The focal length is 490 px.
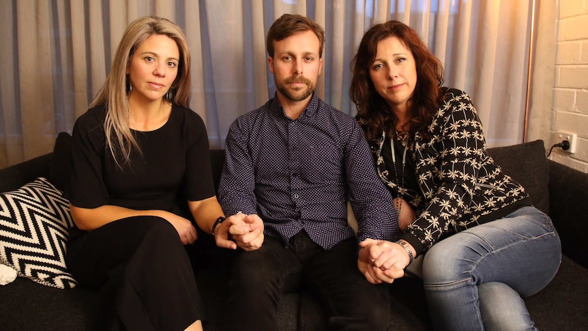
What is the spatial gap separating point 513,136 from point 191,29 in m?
1.51

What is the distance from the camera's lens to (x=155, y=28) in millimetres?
1628

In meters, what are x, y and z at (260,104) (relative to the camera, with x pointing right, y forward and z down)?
(-0.15, 2.17, -0.27)

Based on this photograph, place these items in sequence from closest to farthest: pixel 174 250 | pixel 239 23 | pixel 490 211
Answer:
pixel 174 250 → pixel 490 211 → pixel 239 23

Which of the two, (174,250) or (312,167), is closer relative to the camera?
(174,250)

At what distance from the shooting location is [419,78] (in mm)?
1727

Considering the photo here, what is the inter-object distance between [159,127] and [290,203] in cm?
53

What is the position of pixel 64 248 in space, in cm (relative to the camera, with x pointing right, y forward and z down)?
(-74, 158, 27)

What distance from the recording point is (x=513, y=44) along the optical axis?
2127 millimetres

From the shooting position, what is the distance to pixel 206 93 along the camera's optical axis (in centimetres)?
222

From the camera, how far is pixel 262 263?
1514 millimetres

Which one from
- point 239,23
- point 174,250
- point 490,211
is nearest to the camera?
point 174,250

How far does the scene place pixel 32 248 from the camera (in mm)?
1517

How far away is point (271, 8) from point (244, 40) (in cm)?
18

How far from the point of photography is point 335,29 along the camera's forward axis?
209cm

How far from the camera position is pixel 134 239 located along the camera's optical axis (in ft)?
4.57

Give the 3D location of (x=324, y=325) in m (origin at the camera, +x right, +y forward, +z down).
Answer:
(0.09, 1.44, 0.47)

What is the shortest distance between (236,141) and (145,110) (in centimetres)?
33

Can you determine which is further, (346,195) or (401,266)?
(346,195)

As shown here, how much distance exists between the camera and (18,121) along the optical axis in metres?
2.30

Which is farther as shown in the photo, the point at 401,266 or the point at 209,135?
the point at 209,135

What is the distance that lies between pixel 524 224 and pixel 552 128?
85 cm

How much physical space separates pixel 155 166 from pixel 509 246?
117cm
